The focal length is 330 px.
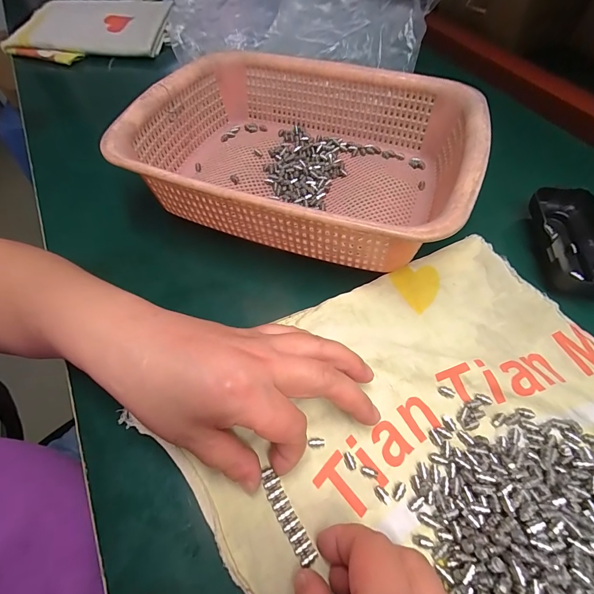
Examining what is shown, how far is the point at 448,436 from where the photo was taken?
21.0 centimetres

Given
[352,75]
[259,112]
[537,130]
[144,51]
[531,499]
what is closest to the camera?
[531,499]

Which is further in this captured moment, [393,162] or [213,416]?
[393,162]

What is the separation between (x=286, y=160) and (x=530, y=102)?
0.385 m

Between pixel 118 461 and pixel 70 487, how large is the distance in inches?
1.24

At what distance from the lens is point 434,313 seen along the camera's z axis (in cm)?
26.1

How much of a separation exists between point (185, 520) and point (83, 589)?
56 millimetres

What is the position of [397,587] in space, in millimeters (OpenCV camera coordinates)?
(39, 112, 127)

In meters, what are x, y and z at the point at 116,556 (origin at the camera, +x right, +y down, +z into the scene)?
(-0.101, 0.146, 0.186)

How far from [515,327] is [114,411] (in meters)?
0.297

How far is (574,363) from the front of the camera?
0.238 m

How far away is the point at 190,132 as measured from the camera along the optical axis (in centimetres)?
35.0

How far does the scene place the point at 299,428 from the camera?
17.5 cm

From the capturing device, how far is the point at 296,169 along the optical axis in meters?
0.346

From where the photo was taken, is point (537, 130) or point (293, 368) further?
point (537, 130)

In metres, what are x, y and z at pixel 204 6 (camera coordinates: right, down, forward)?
(-0.136, -0.426, 0.484)

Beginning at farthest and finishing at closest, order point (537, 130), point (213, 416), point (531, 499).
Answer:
point (537, 130) > point (531, 499) > point (213, 416)

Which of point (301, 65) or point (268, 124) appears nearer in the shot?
point (301, 65)

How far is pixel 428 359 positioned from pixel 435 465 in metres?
0.067

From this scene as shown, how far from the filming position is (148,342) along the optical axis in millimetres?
175

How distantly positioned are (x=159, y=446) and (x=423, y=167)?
1.142 ft

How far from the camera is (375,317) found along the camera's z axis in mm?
254

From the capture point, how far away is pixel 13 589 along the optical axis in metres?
0.157
